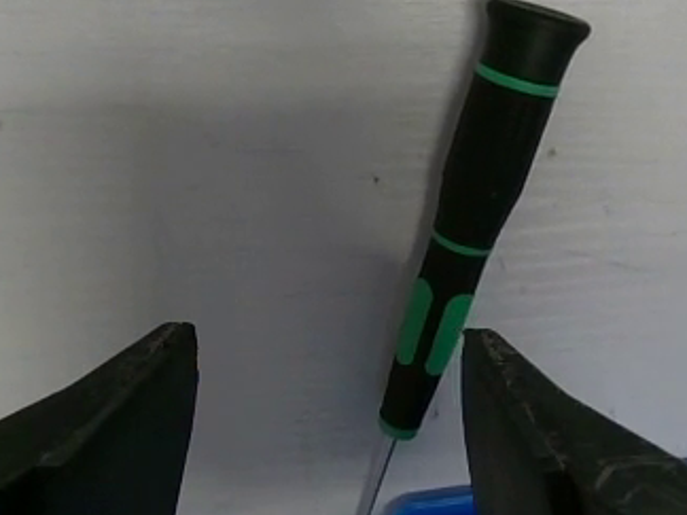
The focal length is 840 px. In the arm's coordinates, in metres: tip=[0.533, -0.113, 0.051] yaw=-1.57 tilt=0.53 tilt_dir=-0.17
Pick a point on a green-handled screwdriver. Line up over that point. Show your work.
Green-handled screwdriver: at (533, 43)
Where the gripper would land: (316, 274)
Error right in the image ~ 0.039 m
Error up in the image ~ 0.051 m
Image right, in the arm's axes = (cos(yaw), sin(yaw)) = (cos(-1.57), sin(-1.57)) = (0.001, -1.000)
Image up, in the arm's axes = (-sin(yaw), cos(yaw)) = (1.000, 0.001)
Move = error right * image right + error up * image up = 0.039 * (0.001, -1.000) + 0.051 * (1.000, 0.001) = (0.051, -0.039) m
Goal = tip + move = (0.533, -0.113) + (0.051, -0.039) = (0.584, -0.152) m
Distance to move = sqrt(0.051**2 + (-0.039)**2) = 0.064 m
Lined up already (within 0.02 m)? 0.064 >= 0.02, so no
